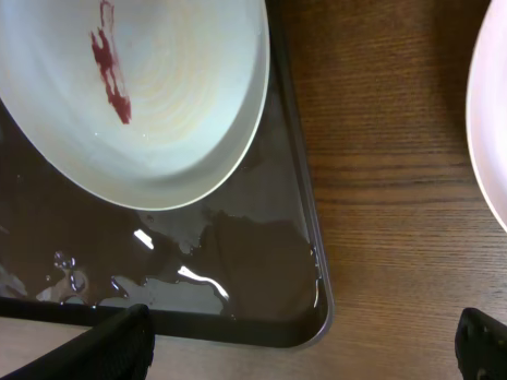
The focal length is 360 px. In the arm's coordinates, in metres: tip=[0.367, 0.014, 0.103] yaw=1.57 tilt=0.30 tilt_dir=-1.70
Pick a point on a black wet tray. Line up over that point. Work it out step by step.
Black wet tray: pixel (68, 257)
Where the gripper would land: (365, 185)
Error right in the image ≈ -0.244 m
Error up in the image ≈ -0.095 m
Image right, in the arm's axes = (cos(yaw), sin(yaw)) = (cos(1.57), sin(1.57)) = (0.001, 1.000)
Image up, in the arm's axes = (-sin(yaw), cos(yaw)) = (-1.000, 0.001)
Move = error right × image right + error up × image up = -0.244 × (0.001, 1.000) + (-0.095) × (-1.000, 0.001) = (0.095, -0.244) m
Goal = tip + move = (0.367, 0.014) + (0.095, -0.244) = (0.462, -0.230) m
Length of the move = √(0.095² + (-0.244)²) = 0.262 m
Lined up already (within 0.02 m)? 0.262 ≥ 0.02, so no
